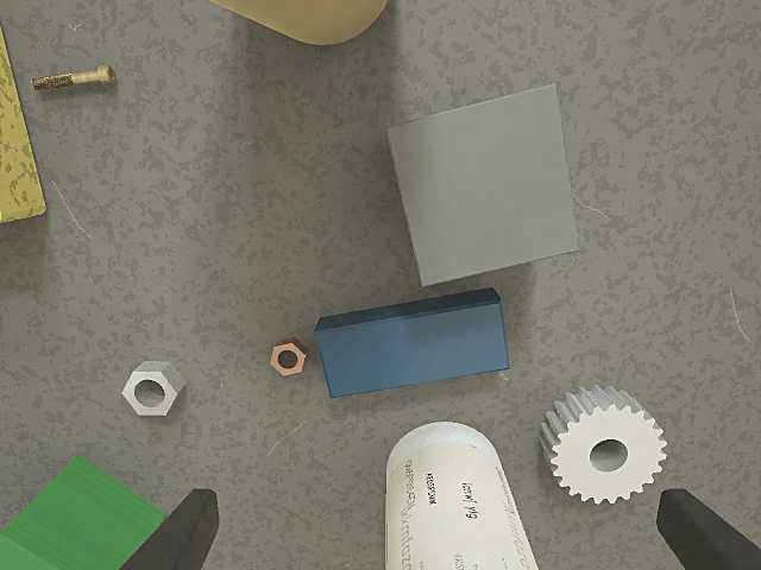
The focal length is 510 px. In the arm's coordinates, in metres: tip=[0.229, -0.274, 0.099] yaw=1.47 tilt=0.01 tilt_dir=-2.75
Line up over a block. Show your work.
Block: pixel (413, 342)
Going straight down, the gripper lands at: (413, 334)
Gap right in the image ≈ -0.001 m
Gap up in the image ≈ -0.003 m
Image right, in the arm's axes = (cos(yaw), sin(yaw)) = (cos(1.47), sin(1.47)) = (0.101, 0.995)
Image up, in the arm's axes = (-sin(yaw), cos(yaw)) = (-0.995, 0.101)
Move = gap right × image right + gap up × image up = -0.001 × (0.101, 0.995) + (-0.003) × (-0.995, 0.101) = (0.003, -0.001) m
New position = tip + move = (0.229, -0.274) + (0.003, -0.001) = (0.232, -0.275) m
Distance to move = √(0.003² + (-0.001)²) = 0.003 m
Lined up already (within 0.02 m)? 0.003 < 0.02, so yes
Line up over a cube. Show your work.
Cube: pixel (485, 185)
Going straight down, the gripper lands at: (413, 334)
Gap right in the image ≈ 0.017 m
Gap up in the image ≈ 0.056 m
Image right, in the arm's axes = (cos(yaw), sin(yaw)) = (cos(1.47), sin(1.47)) = (0.101, 0.995)
Image up, in the arm's axes = (-sin(yaw), cos(yaw)) = (-0.995, 0.101)
Move = gap right × image right + gap up × image up = 0.017 × (0.101, 0.995) + 0.056 × (-0.995, 0.101) = (-0.054, 0.023) m
New position = tip + move = (0.229, -0.274) + (-0.054, 0.023) = (0.175, -0.251) m
Distance to move = √((-0.054)² + 0.023²) = 0.059 m
Lined up already (within 0.02 m)? 0.059 ≥ 0.02, so no
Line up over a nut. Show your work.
Nut: pixel (287, 365)
Going straight down, the gripper lands at: (413, 334)
Gap right in the image ≈ -0.050 m
Gap up in the image ≈ -0.019 m
Image right, in the arm's axes = (cos(yaw), sin(yaw)) = (cos(1.47), sin(1.47)) = (0.101, 0.995)
Image up, in the arm's axes = (-sin(yaw), cos(yaw)) = (-0.995, 0.101)
Move = gap right × image right + gap up × image up = -0.050 × (0.101, 0.995) + (-0.019) × (-0.995, 0.101) = (0.014, -0.052) m
New position = tip + move = (0.229, -0.274) + (0.014, -0.052) = (0.243, -0.326) m
Distance to move = √(0.014² + (-0.052)²) = 0.054 m
Lined up already (within 0.02 m)? 0.054 ≥ 0.02, so no
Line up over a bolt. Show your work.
Bolt: pixel (76, 78)
Going straight down, the gripper lands at: (413, 334)
Gap right in the image ≈ -0.118 m
Gap up in the image ≈ 0.090 m
Image right, in the arm's axes = (cos(yaw), sin(yaw)) = (cos(1.47), sin(1.47)) = (0.101, 0.995)
Image up, in the arm's axes = (-sin(yaw), cos(yaw)) = (-0.995, 0.101)
Move = gap right × image right + gap up × image up = -0.118 × (0.101, 0.995) + 0.090 × (-0.995, 0.101) = (-0.101, -0.108) m
New position = tip + move = (0.229, -0.274) + (-0.101, -0.108) = (0.128, -0.382) m
Distance to move = √((-0.101)² + (-0.108)²) = 0.148 m
Lined up already (within 0.02 m)? 0.148 ≥ 0.02, so no
